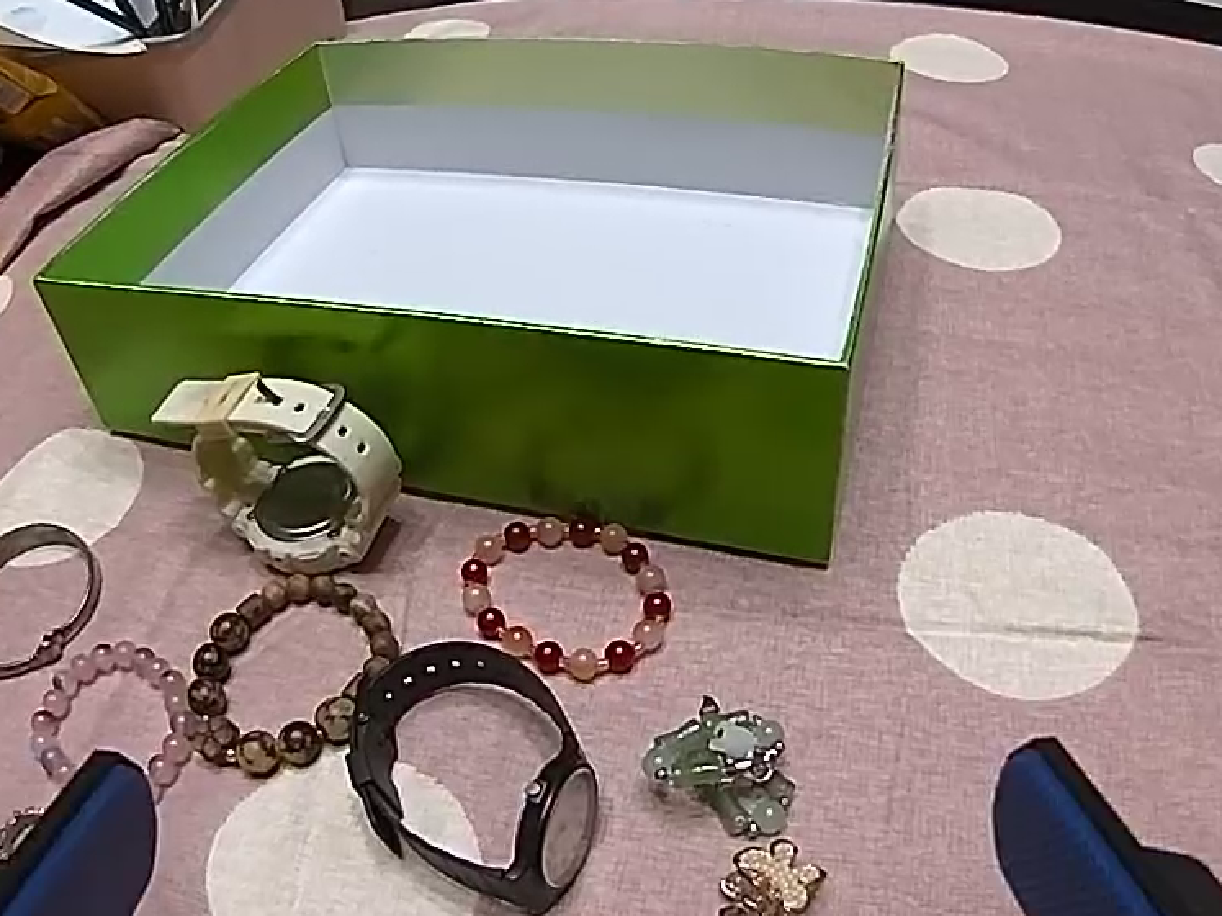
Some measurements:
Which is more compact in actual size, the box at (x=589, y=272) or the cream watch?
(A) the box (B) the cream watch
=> B
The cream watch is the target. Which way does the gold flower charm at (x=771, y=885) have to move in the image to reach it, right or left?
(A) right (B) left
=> B
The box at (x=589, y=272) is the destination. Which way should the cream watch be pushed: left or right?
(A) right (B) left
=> A
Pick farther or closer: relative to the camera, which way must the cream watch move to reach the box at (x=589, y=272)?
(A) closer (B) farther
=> B
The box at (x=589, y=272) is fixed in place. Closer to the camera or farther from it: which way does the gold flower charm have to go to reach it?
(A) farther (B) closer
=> A
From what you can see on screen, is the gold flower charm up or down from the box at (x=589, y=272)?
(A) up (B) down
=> B
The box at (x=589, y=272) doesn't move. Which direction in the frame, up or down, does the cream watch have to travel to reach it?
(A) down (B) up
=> B
